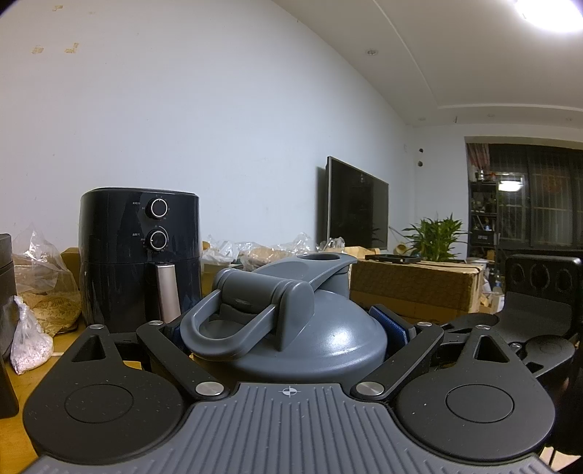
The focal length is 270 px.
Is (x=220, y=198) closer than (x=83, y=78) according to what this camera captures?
No

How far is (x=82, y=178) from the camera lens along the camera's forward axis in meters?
0.646

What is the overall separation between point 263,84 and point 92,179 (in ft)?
3.071

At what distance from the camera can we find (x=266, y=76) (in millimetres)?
1196

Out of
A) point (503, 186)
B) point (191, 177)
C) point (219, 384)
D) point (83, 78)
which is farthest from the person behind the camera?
point (503, 186)

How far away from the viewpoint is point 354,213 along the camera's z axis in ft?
5.799

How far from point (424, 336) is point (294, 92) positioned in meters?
1.573

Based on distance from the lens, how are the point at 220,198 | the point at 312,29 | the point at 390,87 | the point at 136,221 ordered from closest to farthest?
the point at 136,221, the point at 220,198, the point at 312,29, the point at 390,87

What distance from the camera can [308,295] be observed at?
0.343ft

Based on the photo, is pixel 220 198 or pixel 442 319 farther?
pixel 220 198

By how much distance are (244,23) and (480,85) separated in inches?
89.27

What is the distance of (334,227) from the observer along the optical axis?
1.592 meters

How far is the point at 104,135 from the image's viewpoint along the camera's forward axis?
2.237 feet

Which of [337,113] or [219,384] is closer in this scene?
[219,384]

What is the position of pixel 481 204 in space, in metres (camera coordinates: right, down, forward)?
(2.459, -0.535, 2.780)

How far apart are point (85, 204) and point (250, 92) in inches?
39.81

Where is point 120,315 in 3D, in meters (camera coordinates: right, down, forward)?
(-0.295, 0.122, 0.400)

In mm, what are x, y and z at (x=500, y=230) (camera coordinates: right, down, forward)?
(2726, -200, 2707)

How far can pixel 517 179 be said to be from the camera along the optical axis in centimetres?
252.9

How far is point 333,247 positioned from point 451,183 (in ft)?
9.489

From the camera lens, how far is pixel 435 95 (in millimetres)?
2175

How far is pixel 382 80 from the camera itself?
205.8 centimetres

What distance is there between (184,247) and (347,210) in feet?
4.431
